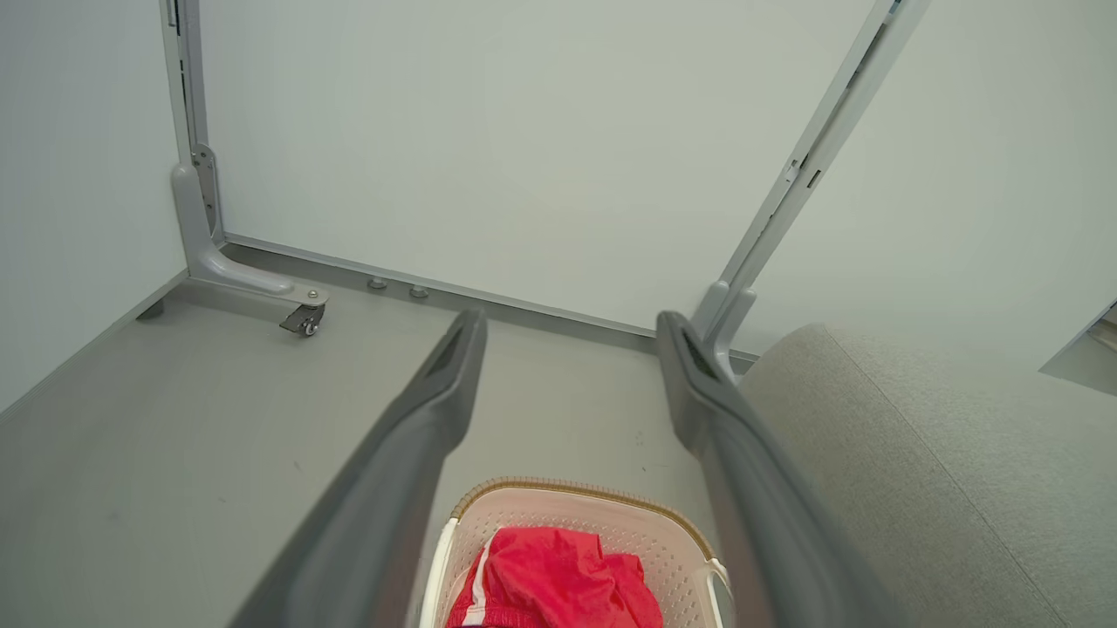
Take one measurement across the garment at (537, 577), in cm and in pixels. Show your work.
Real size ≈ 20.1 cm
Opposite edges: (467, 577), (642, 577)
Size in pixels = 642 - 467 = 175 px
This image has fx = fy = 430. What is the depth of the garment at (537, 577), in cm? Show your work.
Depth = focal length · real size / size in pixels = 430 · 20.1 / 175 = 49.4 cm
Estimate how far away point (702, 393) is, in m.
0.080
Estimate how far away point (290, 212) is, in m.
0.751
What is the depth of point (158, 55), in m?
0.494
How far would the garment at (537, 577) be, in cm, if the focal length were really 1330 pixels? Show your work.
Depth = focal length · real size / size in pixels = 1330 · 20.1 / 175 = 152.8 cm
